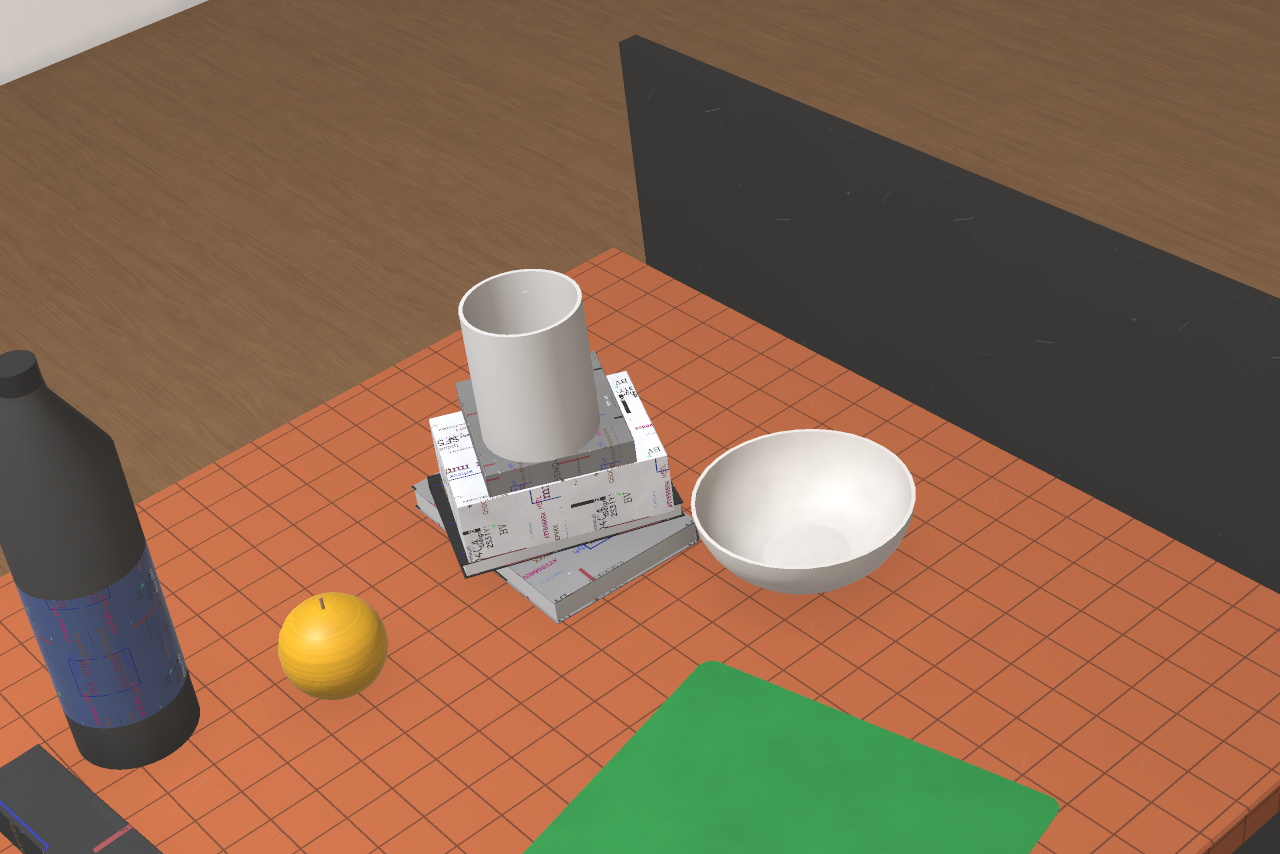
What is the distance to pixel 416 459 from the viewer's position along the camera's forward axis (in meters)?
1.66

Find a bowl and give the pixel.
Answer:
(804,509)

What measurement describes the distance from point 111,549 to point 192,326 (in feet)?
7.28

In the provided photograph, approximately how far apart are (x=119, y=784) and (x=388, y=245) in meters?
2.30

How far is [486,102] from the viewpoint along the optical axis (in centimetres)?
403.6

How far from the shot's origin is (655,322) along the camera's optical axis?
1.79 metres

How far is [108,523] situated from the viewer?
130.4 cm

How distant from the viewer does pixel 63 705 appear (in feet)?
4.57

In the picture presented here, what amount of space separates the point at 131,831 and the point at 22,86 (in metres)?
3.33

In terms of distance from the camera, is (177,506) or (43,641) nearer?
(43,641)

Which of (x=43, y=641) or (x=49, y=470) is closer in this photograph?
(x=49, y=470)

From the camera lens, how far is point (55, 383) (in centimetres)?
338.0

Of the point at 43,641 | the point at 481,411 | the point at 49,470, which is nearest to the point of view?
the point at 49,470

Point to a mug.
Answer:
(531,369)

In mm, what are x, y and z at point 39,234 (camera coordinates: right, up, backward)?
(-1118, 358, -3799)

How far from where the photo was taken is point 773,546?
151.9 centimetres

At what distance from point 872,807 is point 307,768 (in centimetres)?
38.4

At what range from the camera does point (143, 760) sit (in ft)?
4.61

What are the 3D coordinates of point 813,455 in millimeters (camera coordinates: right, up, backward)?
(132, -22, -1547)
